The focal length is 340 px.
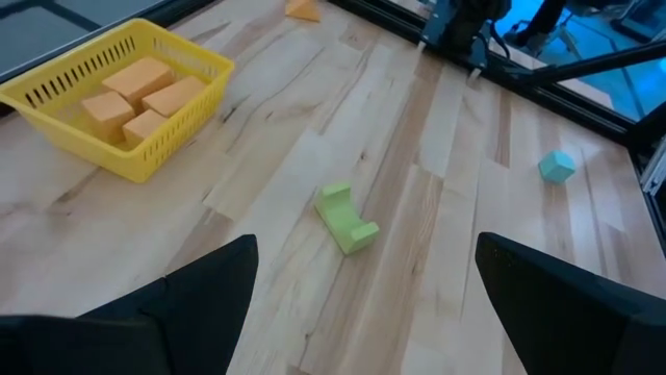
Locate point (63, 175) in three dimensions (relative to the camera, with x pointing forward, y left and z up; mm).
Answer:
(281, 229, 13)

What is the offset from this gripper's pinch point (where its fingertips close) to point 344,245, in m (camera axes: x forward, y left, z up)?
(0.197, 0.002, -0.030)

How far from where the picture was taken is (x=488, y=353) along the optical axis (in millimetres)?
295

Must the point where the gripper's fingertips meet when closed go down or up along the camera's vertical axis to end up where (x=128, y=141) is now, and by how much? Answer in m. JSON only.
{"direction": "up", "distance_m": 0.064}

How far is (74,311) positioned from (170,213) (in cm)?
9.5

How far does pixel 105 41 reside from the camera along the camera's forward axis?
313 millimetres

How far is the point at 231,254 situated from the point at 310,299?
205 millimetres

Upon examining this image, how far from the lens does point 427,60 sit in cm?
57.8

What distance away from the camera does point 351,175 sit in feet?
1.226

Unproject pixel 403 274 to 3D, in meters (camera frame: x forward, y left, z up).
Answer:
(0.318, -0.063, -0.079)

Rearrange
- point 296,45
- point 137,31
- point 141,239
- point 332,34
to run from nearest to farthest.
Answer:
point 141,239 → point 137,31 → point 296,45 → point 332,34

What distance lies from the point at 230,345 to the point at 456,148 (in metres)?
0.428

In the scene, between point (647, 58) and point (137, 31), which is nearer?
point (137, 31)

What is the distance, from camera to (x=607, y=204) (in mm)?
480

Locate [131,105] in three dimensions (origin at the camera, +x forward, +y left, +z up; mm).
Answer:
(313, 192, 80)

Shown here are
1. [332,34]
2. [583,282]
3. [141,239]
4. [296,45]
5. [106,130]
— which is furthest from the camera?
[332,34]

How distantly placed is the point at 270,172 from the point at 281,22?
0.979 feet

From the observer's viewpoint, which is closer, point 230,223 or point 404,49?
point 230,223

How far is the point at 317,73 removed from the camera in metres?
0.469

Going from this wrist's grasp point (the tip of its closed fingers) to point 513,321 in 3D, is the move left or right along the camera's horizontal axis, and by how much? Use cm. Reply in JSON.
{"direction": "right", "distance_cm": 3.7}

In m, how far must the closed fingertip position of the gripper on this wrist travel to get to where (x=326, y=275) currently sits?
0.196

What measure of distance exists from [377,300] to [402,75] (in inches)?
14.46

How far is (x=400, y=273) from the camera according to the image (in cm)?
31.8

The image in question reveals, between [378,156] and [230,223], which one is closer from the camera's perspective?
[230,223]

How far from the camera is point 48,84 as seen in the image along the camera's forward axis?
0.911 ft

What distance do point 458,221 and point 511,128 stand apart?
0.241 meters

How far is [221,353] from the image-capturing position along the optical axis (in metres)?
0.081
